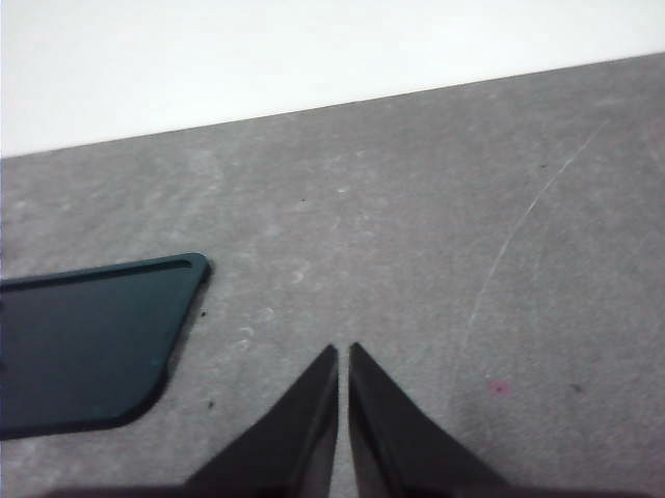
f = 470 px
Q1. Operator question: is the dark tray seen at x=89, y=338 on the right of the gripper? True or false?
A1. False.

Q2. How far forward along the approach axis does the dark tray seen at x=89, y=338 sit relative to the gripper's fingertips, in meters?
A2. 0.180

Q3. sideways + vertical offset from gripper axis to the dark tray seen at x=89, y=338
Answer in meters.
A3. 0.176 to the left / 0.107 down

